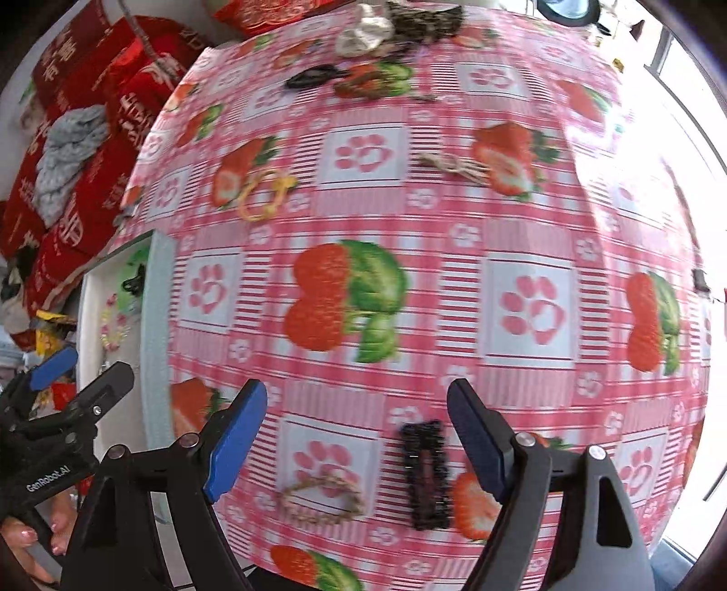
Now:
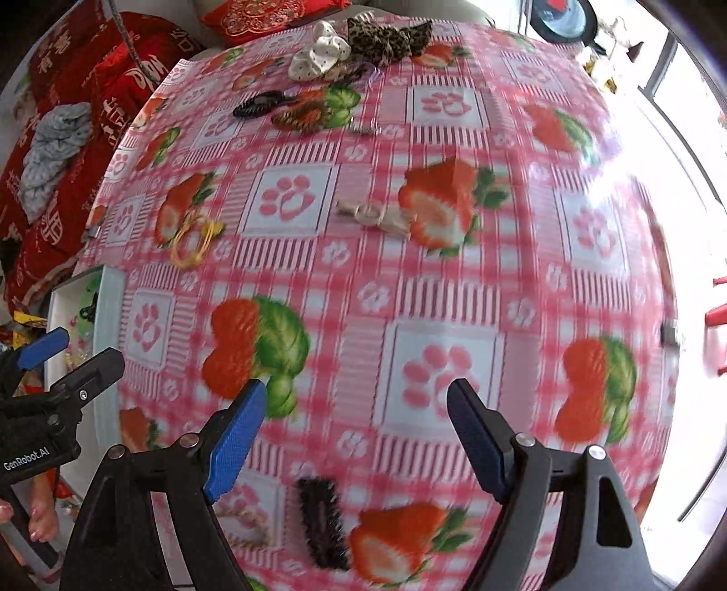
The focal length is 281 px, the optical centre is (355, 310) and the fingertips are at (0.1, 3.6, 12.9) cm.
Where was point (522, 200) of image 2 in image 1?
[570, 158]
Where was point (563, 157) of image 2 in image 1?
[596, 124]
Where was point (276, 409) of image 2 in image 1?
[376, 351]
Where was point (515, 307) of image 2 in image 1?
[582, 245]
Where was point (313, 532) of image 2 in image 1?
[415, 487]
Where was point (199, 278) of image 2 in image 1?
[273, 231]
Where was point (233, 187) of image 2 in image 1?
[300, 147]
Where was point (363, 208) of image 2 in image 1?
[442, 160]
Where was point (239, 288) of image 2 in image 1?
[323, 236]
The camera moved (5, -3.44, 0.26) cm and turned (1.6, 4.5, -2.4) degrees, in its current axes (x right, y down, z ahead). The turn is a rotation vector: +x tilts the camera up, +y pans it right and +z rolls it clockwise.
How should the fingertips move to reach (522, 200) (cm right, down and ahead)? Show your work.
Match in image 1: (570, 158)
Lens distortion: too large to triangulate
Depth by eye ≈ 17.2 cm
Right of the camera ≈ 12.5 cm
Down from the camera ≈ -8.3 cm
Offset = (right, down, depth) − fingertips = (12.5, -8.3, 17.2) − (0.1, 3.6, 12.9) = (12.4, -11.9, 4.3) cm
If I closed now, would that point be between the fingertips? no
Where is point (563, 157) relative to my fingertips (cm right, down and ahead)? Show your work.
Match in image 1: (596, 124)
Lens distortion: too large to triangulate
Depth by eye ≈ 17.3 cm
Right of the camera ≈ 18.9 cm
Down from the camera ≈ -13.9 cm
Offset = (right, down, depth) − fingertips = (18.9, -13.9, 17.3) − (0.1, 3.6, 12.9) = (18.8, -17.5, 4.4) cm
If I closed now, would that point be between the fingertips? no
